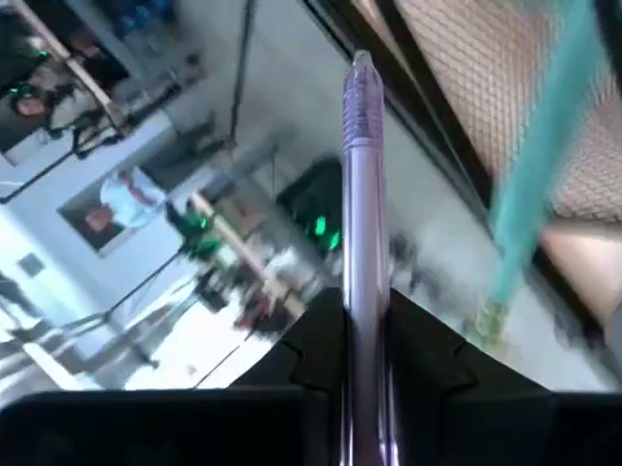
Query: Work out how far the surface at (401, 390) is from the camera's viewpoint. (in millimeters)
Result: It's about 80 mm away.
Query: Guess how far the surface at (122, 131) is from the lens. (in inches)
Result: Roughly 135.7 in.
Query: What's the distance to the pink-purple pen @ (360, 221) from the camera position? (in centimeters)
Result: About 9.2 cm from the camera.
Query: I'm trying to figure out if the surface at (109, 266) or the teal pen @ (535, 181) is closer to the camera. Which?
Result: The teal pen @ (535, 181) is nearer.
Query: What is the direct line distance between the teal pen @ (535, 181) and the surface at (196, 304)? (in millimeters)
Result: Looks like 3688 mm.
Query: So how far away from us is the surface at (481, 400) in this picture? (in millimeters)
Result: It's roughly 53 mm from the lens.
